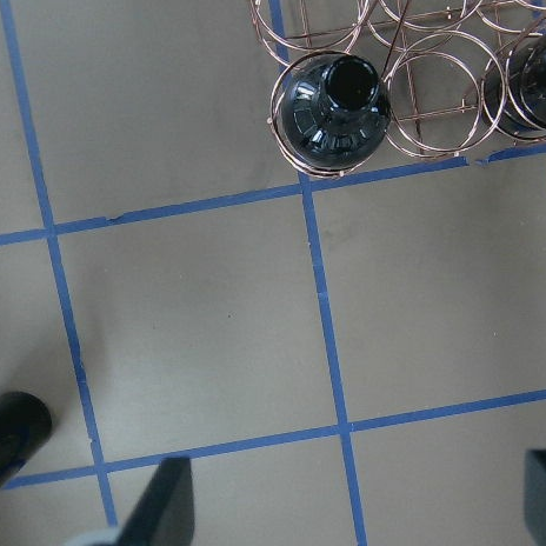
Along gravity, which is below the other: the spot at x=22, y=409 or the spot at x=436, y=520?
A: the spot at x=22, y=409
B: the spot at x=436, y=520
B
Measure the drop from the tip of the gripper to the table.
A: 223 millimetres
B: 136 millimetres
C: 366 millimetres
C
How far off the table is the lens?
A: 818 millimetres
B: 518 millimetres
B
